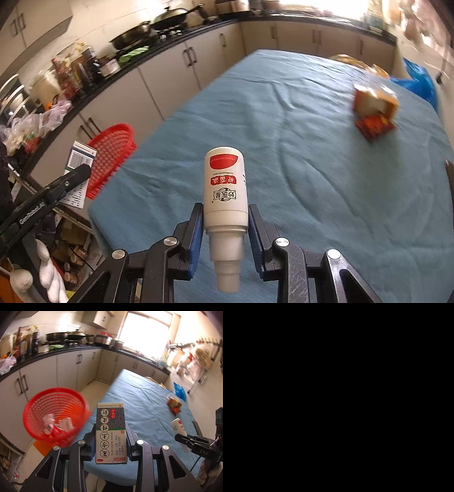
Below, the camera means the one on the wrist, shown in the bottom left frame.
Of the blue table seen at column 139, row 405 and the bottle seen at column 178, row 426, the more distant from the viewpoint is the blue table.
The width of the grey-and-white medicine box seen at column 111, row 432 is 3.6 centimetres.
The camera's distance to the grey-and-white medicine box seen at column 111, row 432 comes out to 9.6 centimetres.
